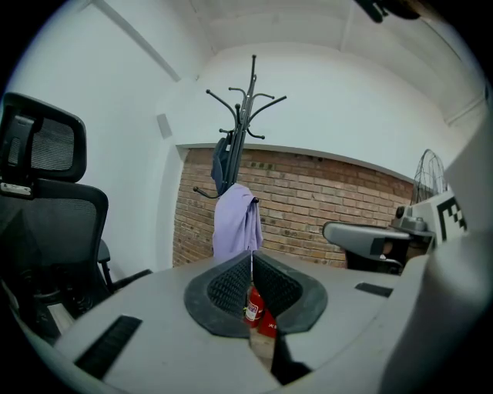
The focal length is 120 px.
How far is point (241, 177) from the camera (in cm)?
90.8
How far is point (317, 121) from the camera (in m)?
0.64
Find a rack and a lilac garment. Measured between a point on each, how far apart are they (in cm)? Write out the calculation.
Rack: at (228, 177), depth ≈ 46.7 cm
Lilac garment: at (236, 216), depth ≈ 37.6 cm
Offset across the image ≈ 15.1 cm
Depth offset = 46.7 - 37.6 = 9.1 cm
Total distance = √(offset across the image² + depth offset²) = √(15.1² + 9.1²) = 17.6 cm
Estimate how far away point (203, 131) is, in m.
0.86
